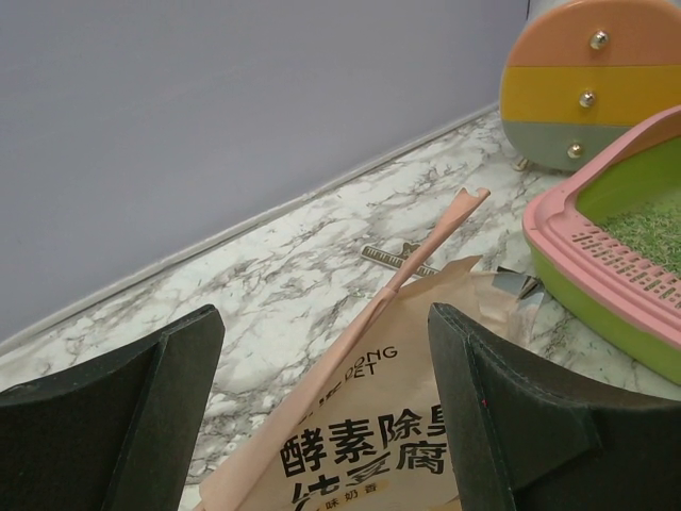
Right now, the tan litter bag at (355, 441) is 9.9 centimeters from the gripper tips.
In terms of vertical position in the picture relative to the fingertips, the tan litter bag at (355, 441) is further down.
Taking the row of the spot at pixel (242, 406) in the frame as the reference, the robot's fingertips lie above it.
